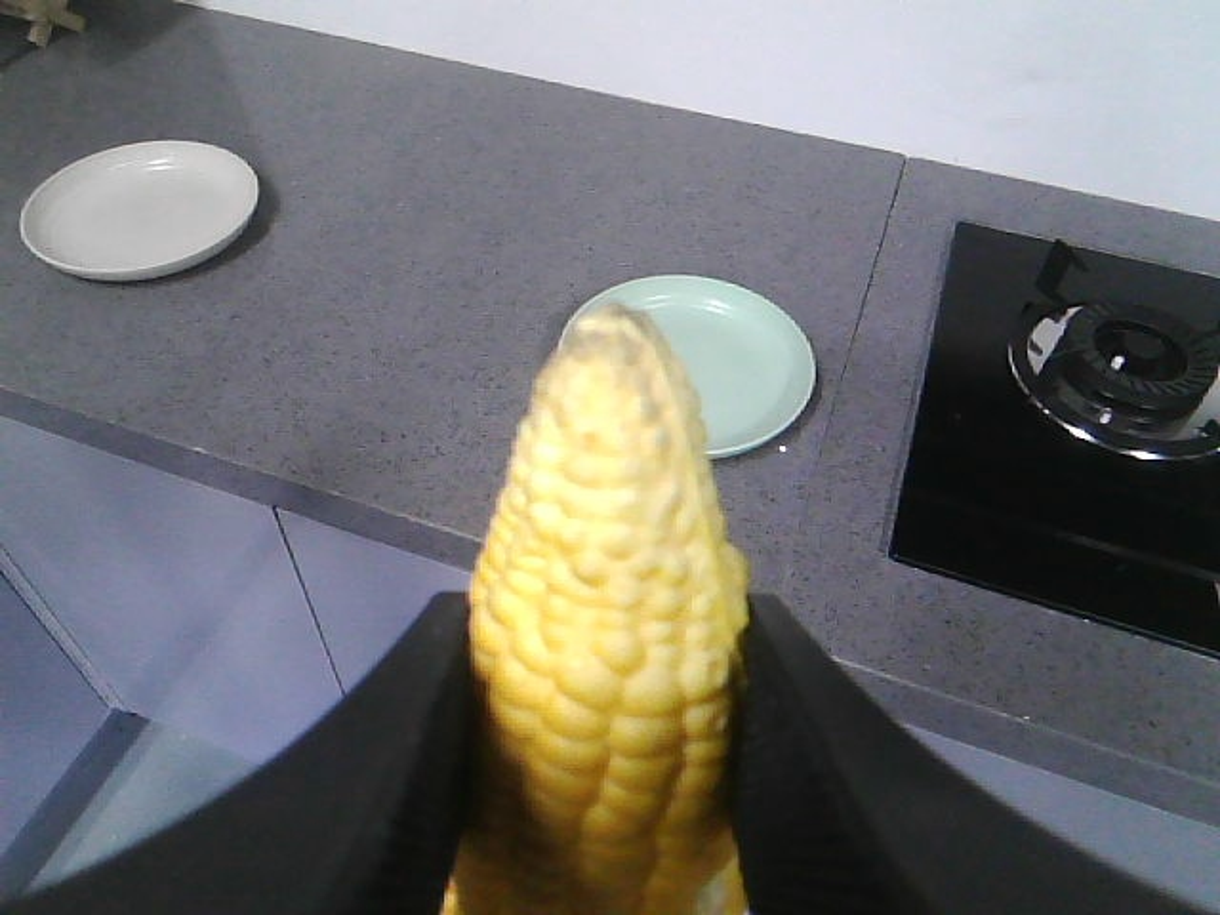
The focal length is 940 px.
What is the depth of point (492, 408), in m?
0.724
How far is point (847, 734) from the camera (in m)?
0.085
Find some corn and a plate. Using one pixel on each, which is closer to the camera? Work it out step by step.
Corn: pixel (607, 589), depth ~ 10.0 cm
Plate: pixel (748, 357), depth ~ 75.6 cm
Depths: 10.0 < 75.6
Closer: corn
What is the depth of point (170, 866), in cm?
6.5
